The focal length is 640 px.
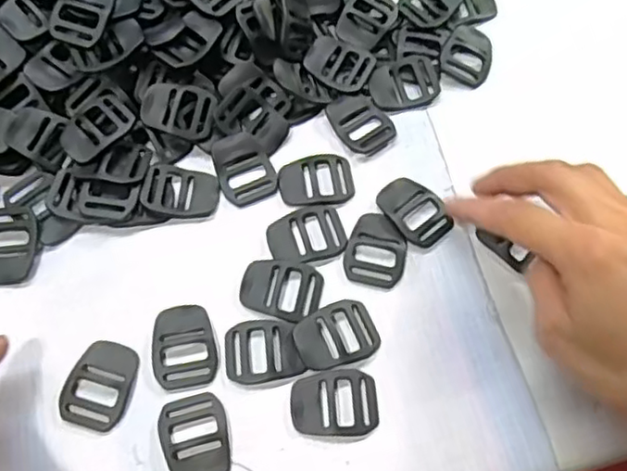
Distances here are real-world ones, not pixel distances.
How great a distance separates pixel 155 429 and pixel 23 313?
87 mm

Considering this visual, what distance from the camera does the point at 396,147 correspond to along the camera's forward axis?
1.150 ft

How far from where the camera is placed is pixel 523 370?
11.84 inches

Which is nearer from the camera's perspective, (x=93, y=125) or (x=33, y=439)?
(x=33, y=439)

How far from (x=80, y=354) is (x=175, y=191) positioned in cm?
9.5

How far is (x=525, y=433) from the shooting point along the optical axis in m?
0.287

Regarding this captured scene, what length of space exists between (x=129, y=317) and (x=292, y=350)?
7.9 cm

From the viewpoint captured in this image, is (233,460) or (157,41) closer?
(233,460)

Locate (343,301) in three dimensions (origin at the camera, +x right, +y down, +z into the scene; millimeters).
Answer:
(14, 32, 308)

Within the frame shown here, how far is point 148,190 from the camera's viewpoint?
1.077ft

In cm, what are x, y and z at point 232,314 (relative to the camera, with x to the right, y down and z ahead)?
(-3.8, 3.8, 30.7)

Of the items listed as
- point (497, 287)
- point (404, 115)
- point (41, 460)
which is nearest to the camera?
point (41, 460)

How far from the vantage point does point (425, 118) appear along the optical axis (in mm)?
358

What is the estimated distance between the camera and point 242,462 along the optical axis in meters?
0.280

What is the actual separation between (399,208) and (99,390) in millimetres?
169

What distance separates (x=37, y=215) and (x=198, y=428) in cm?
13.5

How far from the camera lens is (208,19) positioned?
35.2 cm

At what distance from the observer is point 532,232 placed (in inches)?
10.63

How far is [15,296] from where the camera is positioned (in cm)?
31.1

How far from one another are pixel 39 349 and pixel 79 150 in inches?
4.00

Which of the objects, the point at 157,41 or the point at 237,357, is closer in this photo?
the point at 237,357

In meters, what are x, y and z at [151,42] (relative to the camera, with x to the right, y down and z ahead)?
(-0.086, -0.103, 0.342)

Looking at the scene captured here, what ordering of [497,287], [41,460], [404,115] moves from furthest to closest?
[404,115]
[497,287]
[41,460]
